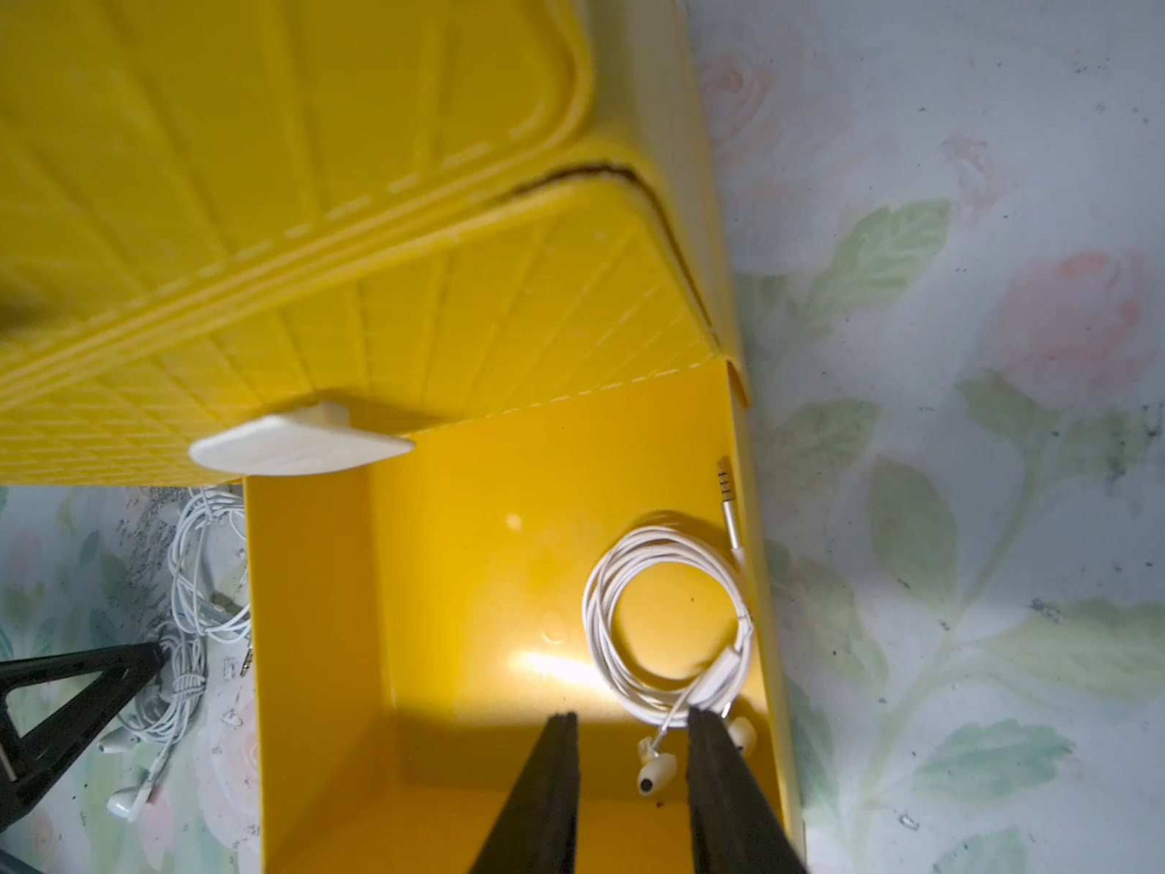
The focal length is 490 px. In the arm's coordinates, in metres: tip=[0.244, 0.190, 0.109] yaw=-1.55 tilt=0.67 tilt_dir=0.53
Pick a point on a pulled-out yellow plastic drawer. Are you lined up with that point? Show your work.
Pulled-out yellow plastic drawer: pixel (421, 562)
Where the gripper would land if lowered straight down: (712, 626)
Gap right in the image ≈ -0.135 m
Gap up in the image ≈ 0.016 m
Image right, in the arm's axes = (cos(yaw), sin(yaw)) = (cos(-1.55), sin(-1.55)) = (0.021, -1.000)
Image up, in the arm's axes = (-sin(yaw), cos(yaw)) = (1.000, 0.021)
Move = gap right · image right + gap up · image up = -0.135 · (0.021, -1.000) + 0.016 · (1.000, 0.021) = (0.013, 0.135) m
Goal = tip + move = (0.244, 0.190) + (0.013, 0.135) = (0.257, 0.325) m
Distance to move = √(0.013² + 0.135²) = 0.136 m
Lined up (within 0.02 m)? 0.136 ≥ 0.02, so no
